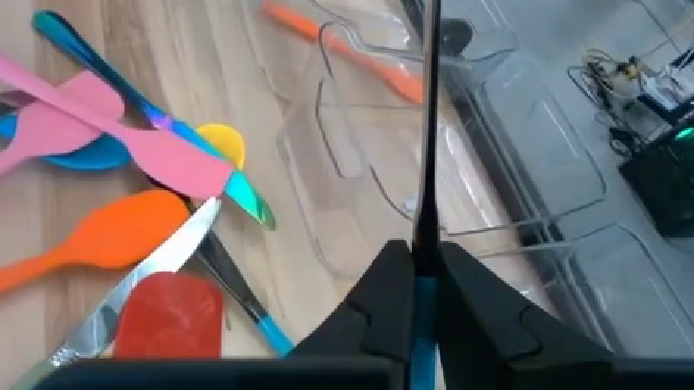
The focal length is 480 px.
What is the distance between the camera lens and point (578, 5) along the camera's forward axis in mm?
3765

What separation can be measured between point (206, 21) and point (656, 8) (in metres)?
5.767

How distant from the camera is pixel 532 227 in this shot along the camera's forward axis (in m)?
0.486

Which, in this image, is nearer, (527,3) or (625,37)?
(527,3)

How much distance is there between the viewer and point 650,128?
3106 millimetres

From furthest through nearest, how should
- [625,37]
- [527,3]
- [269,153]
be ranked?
1. [625,37]
2. [527,3]
3. [269,153]

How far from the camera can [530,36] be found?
299.1 cm

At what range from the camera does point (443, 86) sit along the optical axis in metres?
0.561

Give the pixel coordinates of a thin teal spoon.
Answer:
(424, 333)

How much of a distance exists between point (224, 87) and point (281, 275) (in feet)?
0.554

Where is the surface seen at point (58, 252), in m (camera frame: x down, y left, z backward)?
(0.031, 0.155, -0.269)

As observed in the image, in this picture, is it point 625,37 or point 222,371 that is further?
point 625,37

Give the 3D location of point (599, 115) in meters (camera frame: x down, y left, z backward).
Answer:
(-0.498, -1.582, -2.884)

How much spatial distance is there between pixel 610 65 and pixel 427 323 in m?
3.995

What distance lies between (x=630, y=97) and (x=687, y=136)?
1.061 m

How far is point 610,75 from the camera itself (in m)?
3.323

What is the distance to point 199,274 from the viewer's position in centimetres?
31.2

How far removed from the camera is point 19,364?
0.817 ft
